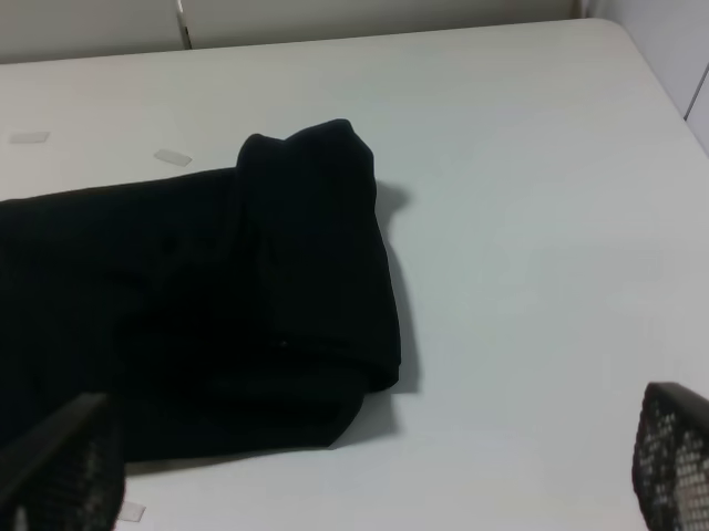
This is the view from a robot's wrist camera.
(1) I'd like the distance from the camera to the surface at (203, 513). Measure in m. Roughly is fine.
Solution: 0.37 m
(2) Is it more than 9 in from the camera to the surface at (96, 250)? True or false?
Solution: true
